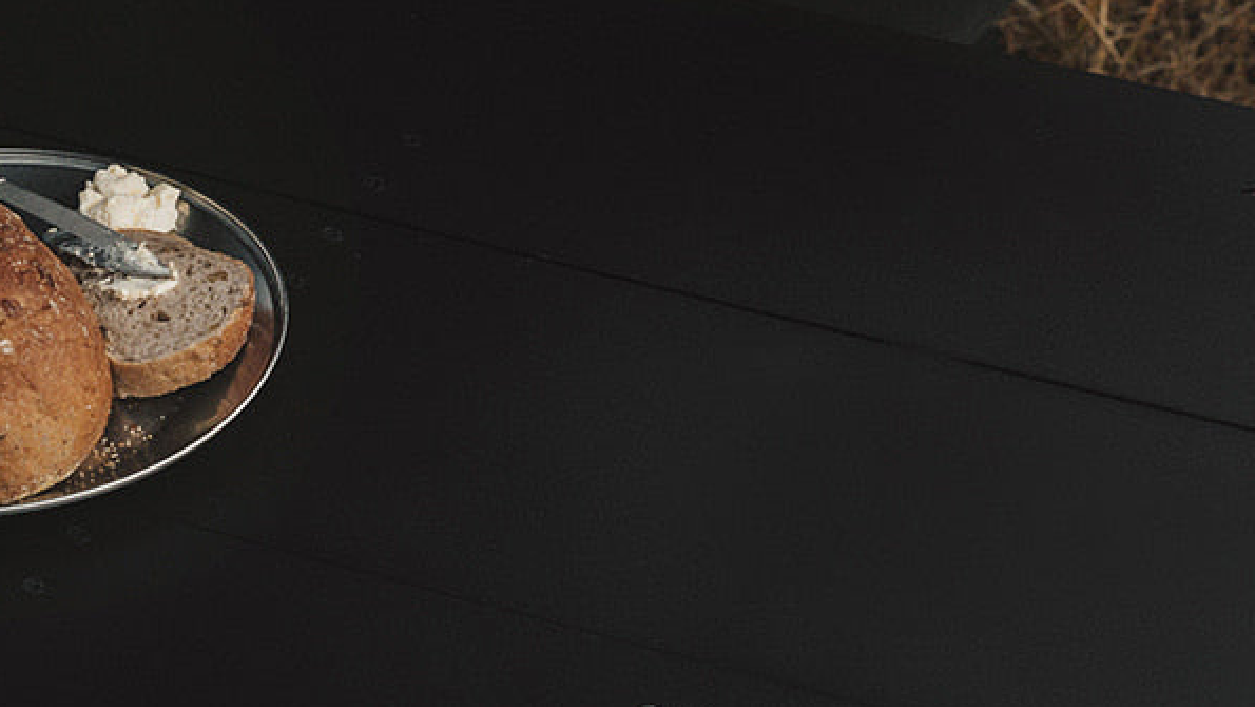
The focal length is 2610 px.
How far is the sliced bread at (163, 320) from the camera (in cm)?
142.8
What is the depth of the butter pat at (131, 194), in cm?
149.8
